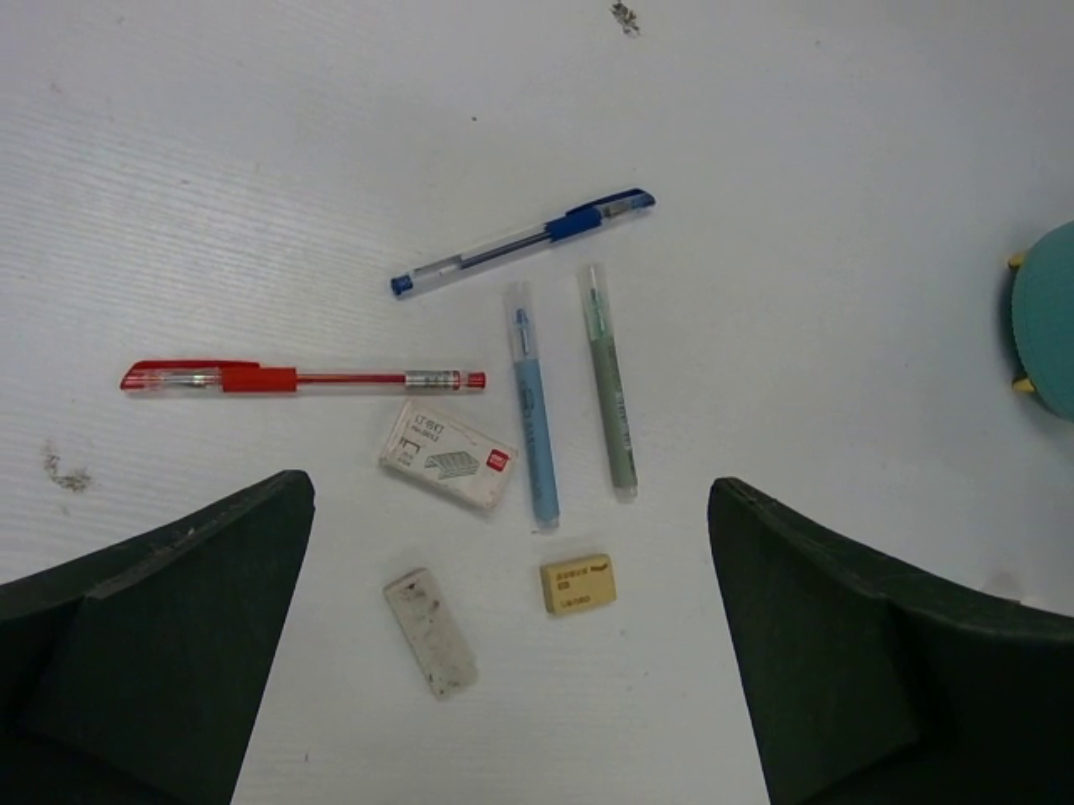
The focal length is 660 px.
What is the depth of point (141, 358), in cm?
26.2
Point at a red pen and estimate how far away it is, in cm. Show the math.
Position in the image: (198, 373)
Endpoints: (125, 374), (485, 381)
Apparent size = √((485 − 125)² + (381 − 374)²) = 360 px
Physical size ≈ 14.7 cm
Depth = focal length × physical size / apparent size = 660 × 14.7 / 360 = 26.9 cm
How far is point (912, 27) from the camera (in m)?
0.447
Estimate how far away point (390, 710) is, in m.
0.281
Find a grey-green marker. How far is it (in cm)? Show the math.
Position in the image: (591, 277)
Endpoints: (589, 264), (627, 499)
Apparent size = √((627 − 589)² + (499 − 264)²) = 238 px
Physical size ≈ 12.1 cm
Depth = focal length × physical size / apparent size = 660 × 12.1 / 238 = 33.6 cm
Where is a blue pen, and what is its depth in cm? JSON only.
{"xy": [588, 217], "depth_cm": 33.3}
